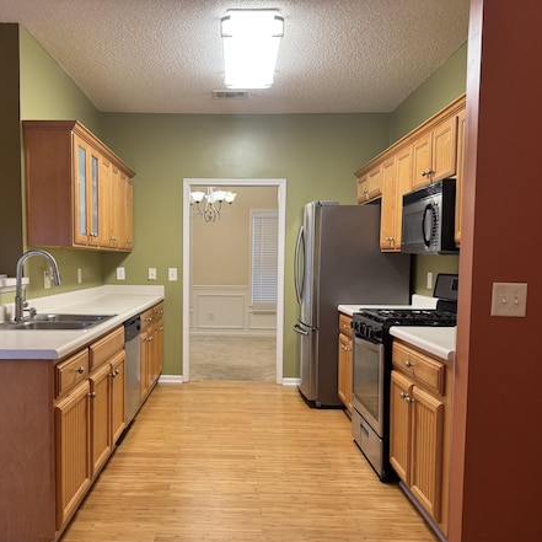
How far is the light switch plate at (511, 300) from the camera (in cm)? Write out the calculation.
Endpoints: (491, 300), (527, 300)
Physical span ~ 13.6 cm
Span in the image = 527 - 491 = 36 px
Focal length ~ 500 px
Depth = focal length * physical span / span in the image = 500 * 13.6 / 36 = 188.9 cm
